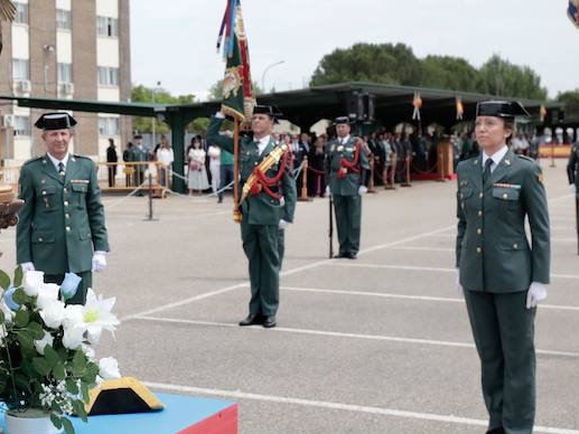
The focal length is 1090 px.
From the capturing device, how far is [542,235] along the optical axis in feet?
22.6

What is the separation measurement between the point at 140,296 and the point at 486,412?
6078mm

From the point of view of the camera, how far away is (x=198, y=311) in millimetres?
11954

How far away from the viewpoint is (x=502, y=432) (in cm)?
677

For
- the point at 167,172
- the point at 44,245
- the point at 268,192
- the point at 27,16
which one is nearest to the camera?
the point at 44,245

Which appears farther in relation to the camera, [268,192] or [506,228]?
[268,192]

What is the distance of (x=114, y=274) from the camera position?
589 inches

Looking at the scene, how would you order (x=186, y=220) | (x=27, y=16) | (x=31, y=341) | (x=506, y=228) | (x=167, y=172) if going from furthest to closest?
(x=27, y=16), (x=167, y=172), (x=186, y=220), (x=506, y=228), (x=31, y=341)

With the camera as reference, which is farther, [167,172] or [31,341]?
[167,172]

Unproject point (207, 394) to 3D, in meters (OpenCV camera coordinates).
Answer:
(-0.59, 1.26, 7.89)

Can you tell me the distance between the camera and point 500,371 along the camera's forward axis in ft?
22.7

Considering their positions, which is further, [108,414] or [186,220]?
[186,220]

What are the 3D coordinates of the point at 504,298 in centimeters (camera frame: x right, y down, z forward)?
(126, 47, 689)

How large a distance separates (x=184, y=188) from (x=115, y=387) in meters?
33.6

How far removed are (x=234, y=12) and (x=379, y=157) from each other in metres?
27.6

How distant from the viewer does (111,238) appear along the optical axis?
2050 cm

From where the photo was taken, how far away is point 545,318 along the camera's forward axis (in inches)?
476

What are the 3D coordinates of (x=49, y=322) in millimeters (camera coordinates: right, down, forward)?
(-738, 331, 3326)

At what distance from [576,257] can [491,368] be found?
39.3 ft

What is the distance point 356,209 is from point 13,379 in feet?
47.8

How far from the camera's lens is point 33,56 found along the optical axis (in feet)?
172

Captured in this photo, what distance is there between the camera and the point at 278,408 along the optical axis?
7.59 meters

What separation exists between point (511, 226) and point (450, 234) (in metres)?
15.5
